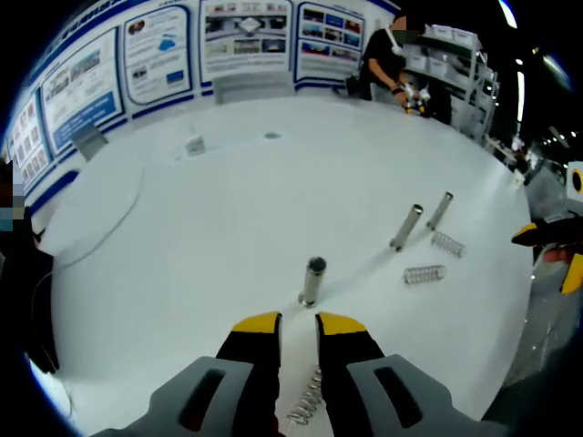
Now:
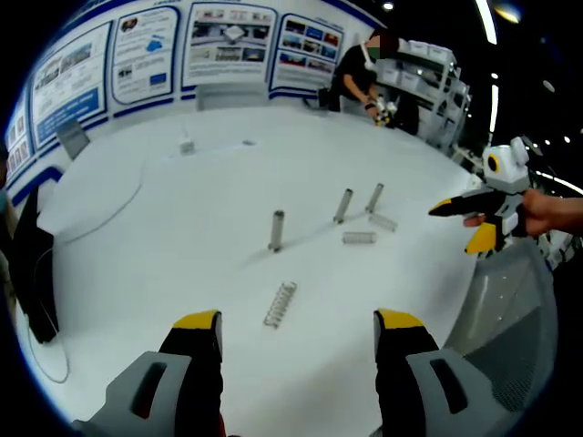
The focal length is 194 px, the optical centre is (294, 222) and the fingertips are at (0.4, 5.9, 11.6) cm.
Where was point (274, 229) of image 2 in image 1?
[306, 284]
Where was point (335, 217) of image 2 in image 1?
[393, 241]
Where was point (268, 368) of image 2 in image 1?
out of view
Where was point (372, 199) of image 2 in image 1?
[436, 213]
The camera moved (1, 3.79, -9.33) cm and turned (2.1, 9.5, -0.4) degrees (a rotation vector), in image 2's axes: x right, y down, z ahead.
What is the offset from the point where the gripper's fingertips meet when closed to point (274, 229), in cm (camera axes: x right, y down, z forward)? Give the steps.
In image 1: (306, 284)
Lens distortion: small
With the camera's turn undone = (306, 284) rotated by (-2.1, -9.5, 0.4) degrees = (273, 292)
Shift in y = 292 − 229 = 63 px
Pixels from centre = 292 − 222 = 70 px
Depth = (focal length × move down − pixels from centre × move ahead) ÷ shift = (194 × 3.79 − 70 × (-9.33)) ÷ 63 = (735.26 − (-653.1)) ÷ 63 = 1388.36 ÷ 63 = 22.0 cm
Right of the camera = (x − centre x) × depth ÷ focal length = (274 − 294) × 22.0 ÷ 194 = -2.3 cm
Down from the camera = (y − centre y) × depth ÷ focal length = (229 − 222) × 22.0 ÷ 194 = 0.8 cm
From the fingertips = (right, down, depth) − fingertips = (-2.3, 0.8, 22.0) − (0.4, 5.9, 11.6) = (-2.7, -5.1, 10.4) cm
Between the fingers? no
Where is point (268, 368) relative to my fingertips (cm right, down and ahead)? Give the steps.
In image 1: out of view, so can't triangulate
Depth ≈ 13.6 cm
Right of the camera ≈ -2.4 cm
Down from the camera ≈ 13.0 cm
From the fingertips = (right, down, depth) − fingertips = (-2.4, 13.0, 13.6) − (0.4, 5.9, 11.6) = (-2.8, 7.1, 2.0) cm
Between the fingers? no
